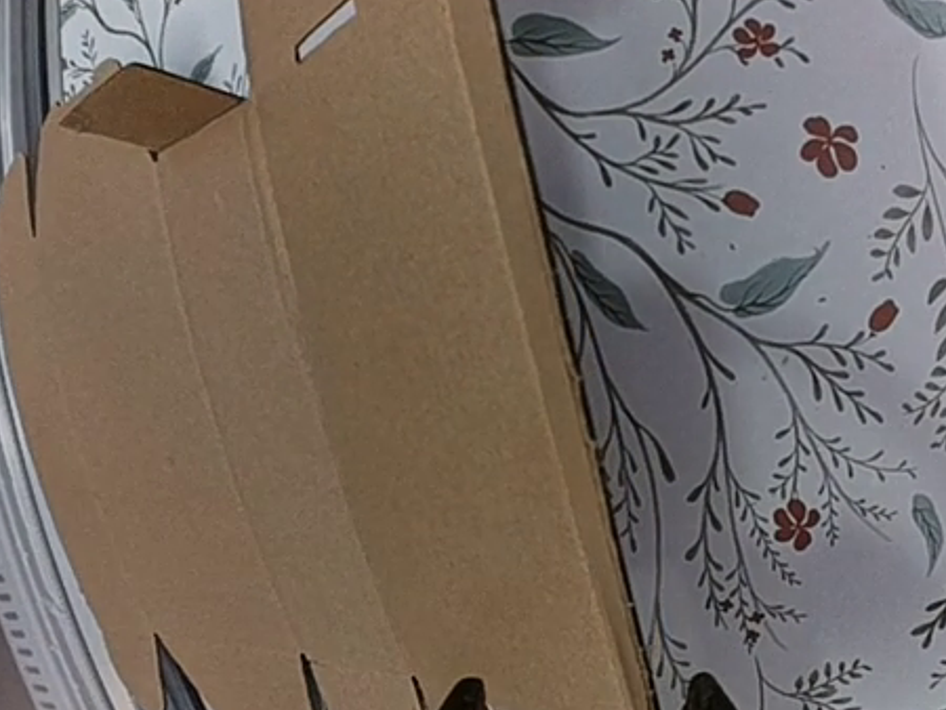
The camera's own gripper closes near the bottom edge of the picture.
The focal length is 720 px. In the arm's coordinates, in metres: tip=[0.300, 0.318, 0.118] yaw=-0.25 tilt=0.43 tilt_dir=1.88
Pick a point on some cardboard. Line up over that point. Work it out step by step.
Cardboard: at (289, 362)
Where the gripper would land: (673, 498)
Error right in the picture ≈ -0.100 m
Error up in the picture ≈ 0.041 m
Picture right, in the arm's axes = (cos(yaw), sin(yaw)) = (cos(-0.25), sin(-0.25)) = (0.969, -0.247)
Picture up, in the arm's axes = (-sin(yaw), cos(yaw)) = (0.247, 0.969)
Move = error right × picture right + error up × picture up = -0.100 × (0.969, -0.247) + 0.041 × (0.247, 0.969) = (-0.087, 0.064) m
Goal = tip + move = (0.300, 0.318) + (-0.087, 0.064) = (0.213, 0.382) m
Distance to move = √((-0.087)² + 0.064²) = 0.108 m
Lined up to begin with (within 0.02 m)? 0.108 ≥ 0.02, so no
